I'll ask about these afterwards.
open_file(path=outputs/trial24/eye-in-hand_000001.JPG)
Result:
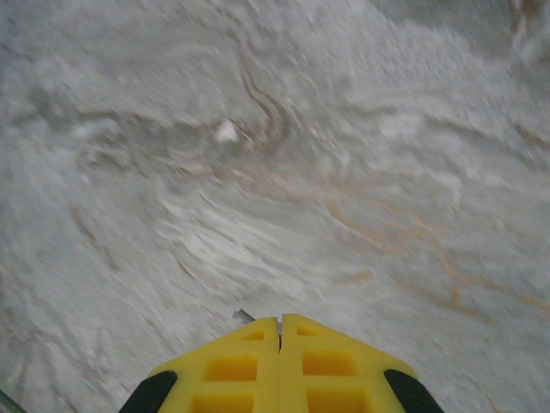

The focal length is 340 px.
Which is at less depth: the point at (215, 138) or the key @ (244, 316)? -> key @ (244, 316)
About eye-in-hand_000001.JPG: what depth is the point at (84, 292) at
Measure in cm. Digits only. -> 33.2
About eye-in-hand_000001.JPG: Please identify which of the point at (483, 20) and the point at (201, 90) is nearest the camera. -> point at (483, 20)
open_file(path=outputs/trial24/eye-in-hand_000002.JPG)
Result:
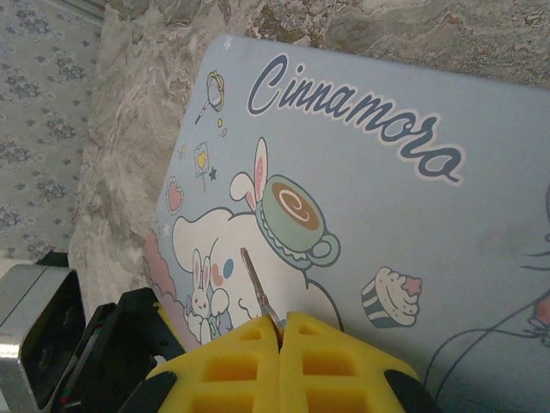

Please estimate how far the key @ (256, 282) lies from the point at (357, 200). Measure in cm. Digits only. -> 4.3
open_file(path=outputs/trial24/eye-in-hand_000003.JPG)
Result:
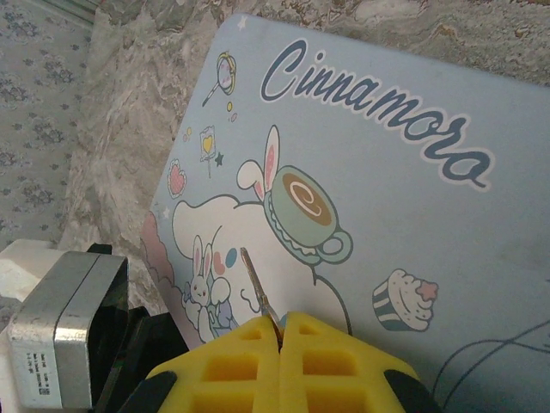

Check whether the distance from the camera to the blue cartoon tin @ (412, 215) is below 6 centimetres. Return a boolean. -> False
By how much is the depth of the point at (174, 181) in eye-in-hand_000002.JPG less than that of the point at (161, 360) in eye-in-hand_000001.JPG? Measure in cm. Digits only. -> 9.5
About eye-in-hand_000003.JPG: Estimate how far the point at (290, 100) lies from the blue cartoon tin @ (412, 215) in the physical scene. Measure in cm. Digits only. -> 5.7
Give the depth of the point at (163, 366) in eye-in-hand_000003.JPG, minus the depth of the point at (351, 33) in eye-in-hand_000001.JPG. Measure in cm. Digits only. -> -15.5
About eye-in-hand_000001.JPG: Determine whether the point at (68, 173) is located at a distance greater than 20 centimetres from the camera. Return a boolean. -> True
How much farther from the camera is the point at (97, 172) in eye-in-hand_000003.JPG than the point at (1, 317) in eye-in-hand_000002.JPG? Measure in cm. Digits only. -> 36.5
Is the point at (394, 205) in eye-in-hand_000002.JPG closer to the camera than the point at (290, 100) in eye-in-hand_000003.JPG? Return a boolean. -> True
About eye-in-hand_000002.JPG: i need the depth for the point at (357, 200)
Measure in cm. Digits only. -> 8.9
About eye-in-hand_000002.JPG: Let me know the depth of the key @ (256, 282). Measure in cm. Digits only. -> 10.9
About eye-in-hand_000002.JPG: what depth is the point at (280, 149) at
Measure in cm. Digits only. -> 11.3
